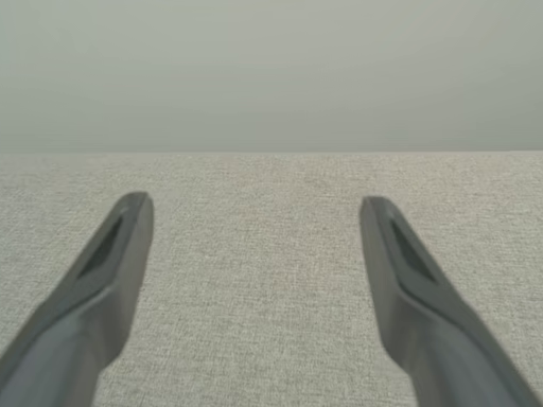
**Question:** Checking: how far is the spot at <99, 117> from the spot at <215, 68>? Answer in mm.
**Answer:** 201 mm.

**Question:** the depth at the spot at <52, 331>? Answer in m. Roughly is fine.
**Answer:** 0.08 m.

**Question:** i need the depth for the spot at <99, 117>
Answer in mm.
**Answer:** 726 mm.

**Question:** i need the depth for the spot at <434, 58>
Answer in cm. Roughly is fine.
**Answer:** 59 cm.

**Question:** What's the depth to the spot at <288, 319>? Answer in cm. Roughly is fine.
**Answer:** 28 cm.

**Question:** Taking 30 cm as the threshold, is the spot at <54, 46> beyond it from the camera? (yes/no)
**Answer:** Yes.

